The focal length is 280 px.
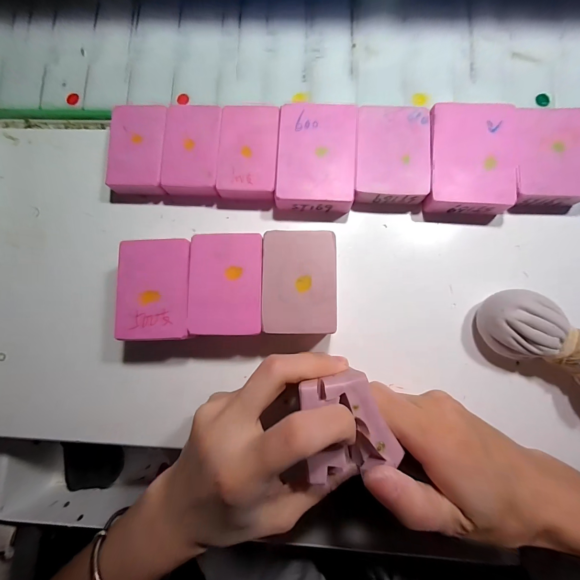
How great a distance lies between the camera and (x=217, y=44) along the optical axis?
241mm

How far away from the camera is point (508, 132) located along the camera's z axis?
0.206 meters

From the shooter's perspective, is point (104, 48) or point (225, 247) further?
point (104, 48)

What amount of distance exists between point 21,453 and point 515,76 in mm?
538

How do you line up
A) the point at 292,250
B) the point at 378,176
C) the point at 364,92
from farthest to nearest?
the point at 364,92, the point at 378,176, the point at 292,250

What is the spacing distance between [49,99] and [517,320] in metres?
0.398

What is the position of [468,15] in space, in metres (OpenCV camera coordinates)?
(0.147, -0.226, 0.234)

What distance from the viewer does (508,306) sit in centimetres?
18.5

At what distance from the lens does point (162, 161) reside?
218 mm

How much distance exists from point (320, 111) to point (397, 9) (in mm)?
120

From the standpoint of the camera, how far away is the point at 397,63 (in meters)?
0.232

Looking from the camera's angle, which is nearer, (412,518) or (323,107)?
(412,518)

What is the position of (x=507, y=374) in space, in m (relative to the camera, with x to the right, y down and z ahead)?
(0.157, 0.061, 0.206)

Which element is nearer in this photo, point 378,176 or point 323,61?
point 378,176

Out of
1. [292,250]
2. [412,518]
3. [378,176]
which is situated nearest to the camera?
[412,518]

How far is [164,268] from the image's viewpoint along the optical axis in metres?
0.194

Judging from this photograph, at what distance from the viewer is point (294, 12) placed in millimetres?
241

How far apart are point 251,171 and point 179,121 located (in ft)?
0.236

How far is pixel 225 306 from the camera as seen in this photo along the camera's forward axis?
189 mm

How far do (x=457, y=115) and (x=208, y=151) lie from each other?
0.187 meters

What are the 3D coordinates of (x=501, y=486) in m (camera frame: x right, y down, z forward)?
(0.100, 0.093, 0.134)

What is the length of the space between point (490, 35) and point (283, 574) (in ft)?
1.693

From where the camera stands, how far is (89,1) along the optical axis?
0.839 ft
